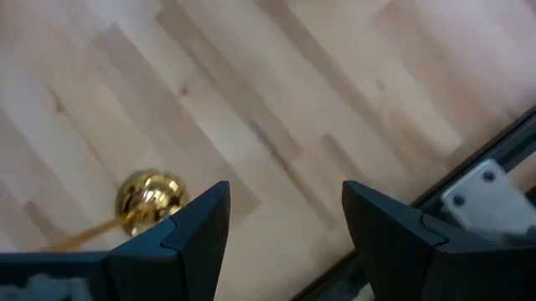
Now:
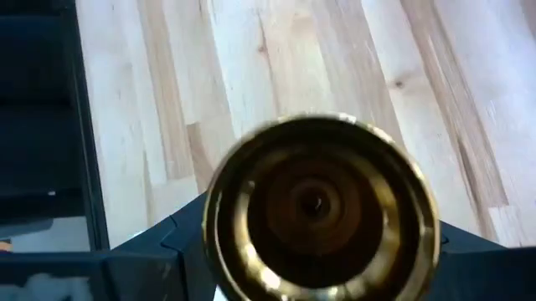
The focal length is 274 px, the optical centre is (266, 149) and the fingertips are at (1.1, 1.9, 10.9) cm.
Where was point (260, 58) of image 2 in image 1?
[60, 116]
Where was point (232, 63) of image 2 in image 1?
[33, 126]
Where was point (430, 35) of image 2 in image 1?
[194, 43]
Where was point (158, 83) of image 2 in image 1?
out of view
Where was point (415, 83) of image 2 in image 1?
[197, 86]
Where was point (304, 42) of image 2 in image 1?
[95, 89]
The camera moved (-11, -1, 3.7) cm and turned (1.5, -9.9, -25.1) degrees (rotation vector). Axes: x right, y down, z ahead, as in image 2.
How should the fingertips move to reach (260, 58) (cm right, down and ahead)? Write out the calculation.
Same point in image 1: (60, 116)
Lens distortion: small
Without the rotation = (60, 116) rotated by (-1.5, 9.9, 25.1) degrees = (153, 60)
Shift in x = 153 - 260 = -107 px
Pixels from centre = 153 - 266 = -113 px
Depth = (focal length · move right - pixels from centre · move ahead) / shift = (274 · (-11) - (-113) · 3.7) / (-107) = (-3014 - (-418.1)) / (-107) = -2595.9 / (-107) = 24.3 cm
Right of the camera = (x - centre x) · depth / focal length = (260 - 266) · 24.3 / 274 = -0.5 cm
Down from the camera = (y - centre y) · depth / focal length = (58 - 149) · 24.3 / 274 = -8.1 cm
Offset = (right, down, depth) - fingertips = (-0.5, -8.1, 24.3) - (1.1, 1.9, 10.9) = (-1.6, -10.0, 13.4) cm
Between the fingers? no
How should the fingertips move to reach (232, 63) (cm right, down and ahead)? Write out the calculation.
Same point in image 1: (33, 126)
Lens distortion: small
Without the rotation = (33, 126) rotated by (-1.5, 9.9, 25.1) degrees = (130, 59)
Shift in x = 130 - 232 = -102 px
Pixels from centre = 130 - 266 = -136 px
Depth = (focal length · move right - pixels from centre · move ahead) / shift = (274 · (-11) - (-136) · 3.7) / (-102) = (-3014 - (-503.2)) / (-102) = -2510.8 / (-102) = 24.6 cm
Right of the camera = (x - centre x) · depth / focal length = (232 - 266) · 24.6 / 274 = -3.1 cm
Down from the camera = (y - centre y) · depth / focal length = (63 - 149) · 24.6 / 274 = -7.7 cm
Offset = (right, down, depth) - fingertips = (-3.1, -7.7, 24.6) - (1.1, 1.9, 10.9) = (-4.2, -9.6, 13.7) cm
Between the fingers? no
